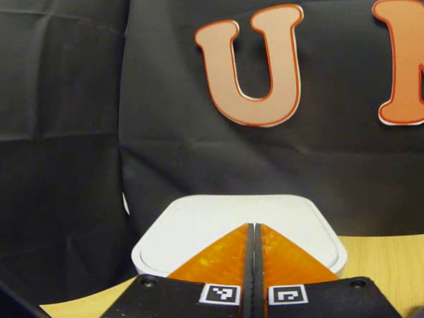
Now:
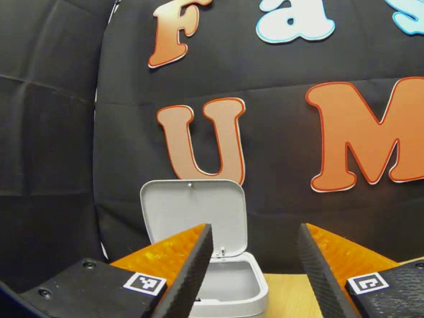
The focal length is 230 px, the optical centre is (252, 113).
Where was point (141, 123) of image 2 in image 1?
[176, 48]
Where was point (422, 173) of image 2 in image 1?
out of view
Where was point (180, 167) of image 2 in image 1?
[220, 94]
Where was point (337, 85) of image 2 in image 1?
[406, 2]
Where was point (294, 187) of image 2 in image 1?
[356, 118]
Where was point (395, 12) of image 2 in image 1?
out of view
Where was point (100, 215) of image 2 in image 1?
[125, 160]
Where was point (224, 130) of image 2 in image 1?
[277, 42]
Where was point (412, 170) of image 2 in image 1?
out of view
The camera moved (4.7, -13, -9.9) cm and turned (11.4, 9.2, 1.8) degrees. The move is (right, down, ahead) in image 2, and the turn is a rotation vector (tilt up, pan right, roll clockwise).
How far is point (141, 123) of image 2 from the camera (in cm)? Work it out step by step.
Same point in image 1: (176, 48)
Lens distortion: too large to triangulate
Depth ~ 77.3 cm
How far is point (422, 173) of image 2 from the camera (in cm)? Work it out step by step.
Same point in image 1: out of view, so can't triangulate
Depth ~ 49.2 cm
